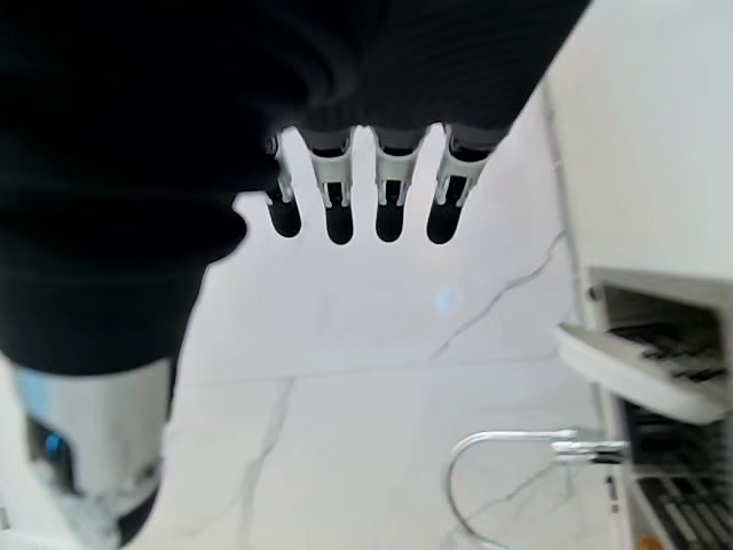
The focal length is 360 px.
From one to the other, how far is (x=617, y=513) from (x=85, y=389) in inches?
32.96

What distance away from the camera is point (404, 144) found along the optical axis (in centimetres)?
13.1

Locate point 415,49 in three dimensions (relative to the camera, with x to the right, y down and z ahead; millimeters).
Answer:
(12, -45, 67)

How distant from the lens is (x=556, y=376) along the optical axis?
0.616 m

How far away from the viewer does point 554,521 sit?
0.650 m

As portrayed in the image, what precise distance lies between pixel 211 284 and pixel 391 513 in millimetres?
595

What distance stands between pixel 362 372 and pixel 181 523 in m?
0.574

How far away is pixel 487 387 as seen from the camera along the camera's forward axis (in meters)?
0.650

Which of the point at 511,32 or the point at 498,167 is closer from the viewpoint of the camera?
the point at 511,32

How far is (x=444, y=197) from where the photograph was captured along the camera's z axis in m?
0.159

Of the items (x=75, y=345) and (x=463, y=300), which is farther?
(x=463, y=300)

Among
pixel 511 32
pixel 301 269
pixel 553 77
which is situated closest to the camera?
pixel 511 32

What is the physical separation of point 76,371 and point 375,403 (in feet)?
2.214

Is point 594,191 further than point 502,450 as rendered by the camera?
No

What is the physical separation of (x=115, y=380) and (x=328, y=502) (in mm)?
773

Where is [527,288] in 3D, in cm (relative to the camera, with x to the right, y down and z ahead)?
(30.0, -0.7, 60.9)

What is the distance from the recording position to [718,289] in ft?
0.767

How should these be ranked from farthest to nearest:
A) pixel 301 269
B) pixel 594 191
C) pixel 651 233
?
pixel 301 269, pixel 594 191, pixel 651 233

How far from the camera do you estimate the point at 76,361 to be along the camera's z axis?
0.239 feet

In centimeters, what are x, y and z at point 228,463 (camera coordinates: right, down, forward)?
(-26.5, 37.5, 79.7)

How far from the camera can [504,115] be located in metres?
0.086

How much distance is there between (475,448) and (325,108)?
711mm

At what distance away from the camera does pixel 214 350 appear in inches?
31.37
